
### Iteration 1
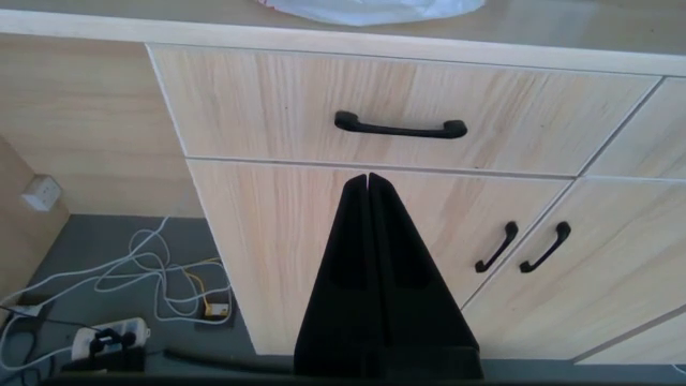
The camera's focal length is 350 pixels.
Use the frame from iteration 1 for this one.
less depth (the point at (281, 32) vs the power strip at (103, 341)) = The point at (281, 32)

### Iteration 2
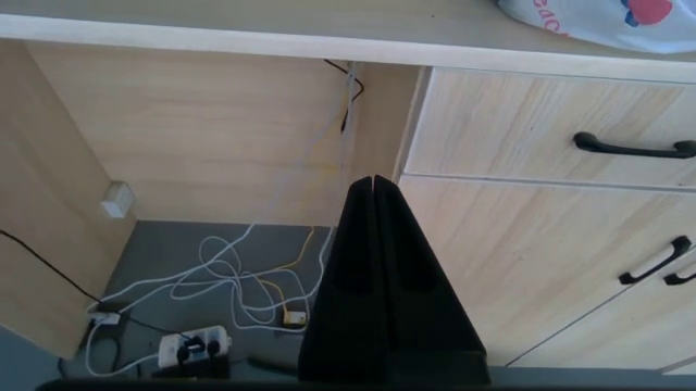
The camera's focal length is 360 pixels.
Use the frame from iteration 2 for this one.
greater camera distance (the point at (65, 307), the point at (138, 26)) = The point at (65, 307)
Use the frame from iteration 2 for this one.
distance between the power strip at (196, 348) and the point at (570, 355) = 0.963 metres
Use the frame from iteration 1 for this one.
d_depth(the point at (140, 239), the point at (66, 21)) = 0.925 metres
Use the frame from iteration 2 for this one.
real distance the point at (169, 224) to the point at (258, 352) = 0.536 metres
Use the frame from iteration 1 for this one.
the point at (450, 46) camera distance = 0.256 metres
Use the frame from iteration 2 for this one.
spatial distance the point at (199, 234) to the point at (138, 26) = 1.055 metres
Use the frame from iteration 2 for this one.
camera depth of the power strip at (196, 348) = 0.967 metres
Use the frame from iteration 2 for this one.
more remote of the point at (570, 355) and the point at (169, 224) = The point at (169, 224)
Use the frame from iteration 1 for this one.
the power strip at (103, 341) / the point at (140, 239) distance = 0.334 metres
